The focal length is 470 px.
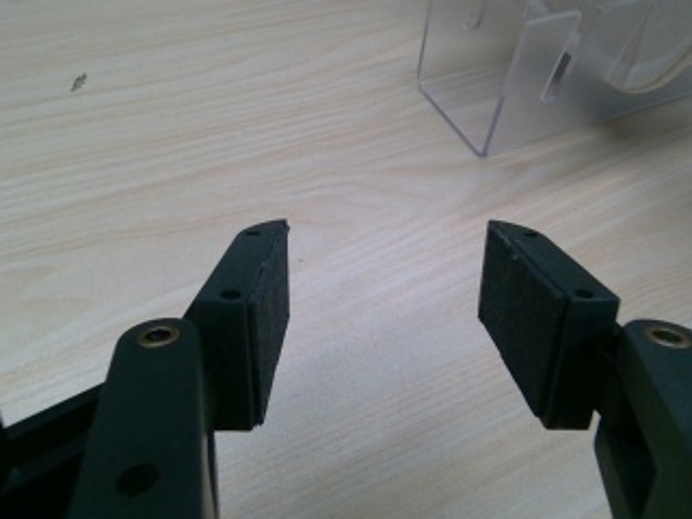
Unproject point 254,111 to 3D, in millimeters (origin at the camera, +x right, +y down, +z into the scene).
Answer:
(-47, -76, 242)

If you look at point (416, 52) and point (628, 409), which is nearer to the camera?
point (628, 409)

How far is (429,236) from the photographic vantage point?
19.6cm

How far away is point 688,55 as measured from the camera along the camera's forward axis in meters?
0.163

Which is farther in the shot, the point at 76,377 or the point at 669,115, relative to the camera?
the point at 669,115

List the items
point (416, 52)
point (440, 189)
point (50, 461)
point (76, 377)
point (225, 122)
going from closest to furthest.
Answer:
1. point (50, 461)
2. point (76, 377)
3. point (440, 189)
4. point (225, 122)
5. point (416, 52)

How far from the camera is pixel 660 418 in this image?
0.057 metres

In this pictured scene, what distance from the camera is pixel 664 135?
242 millimetres

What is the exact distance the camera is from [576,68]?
0.654 ft

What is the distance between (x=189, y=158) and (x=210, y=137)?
0.057 feet

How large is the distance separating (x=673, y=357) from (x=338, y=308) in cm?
12.0

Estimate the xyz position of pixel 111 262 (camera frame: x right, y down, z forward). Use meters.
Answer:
(-0.092, 0.001, 0.184)

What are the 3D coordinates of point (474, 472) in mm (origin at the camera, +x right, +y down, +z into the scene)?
(39, 65, 141)

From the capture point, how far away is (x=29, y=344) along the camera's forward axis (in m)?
0.163

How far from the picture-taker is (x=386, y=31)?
294 mm

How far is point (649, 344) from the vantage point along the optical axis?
68 mm

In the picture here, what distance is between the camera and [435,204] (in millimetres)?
207

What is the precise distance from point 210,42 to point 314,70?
0.068 meters

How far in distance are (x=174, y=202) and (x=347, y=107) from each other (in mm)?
102

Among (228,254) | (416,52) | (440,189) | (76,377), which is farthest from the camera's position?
(416,52)

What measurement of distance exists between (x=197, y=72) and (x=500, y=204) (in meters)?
0.179

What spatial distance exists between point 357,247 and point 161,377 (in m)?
0.132

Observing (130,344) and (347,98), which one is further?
(347,98)
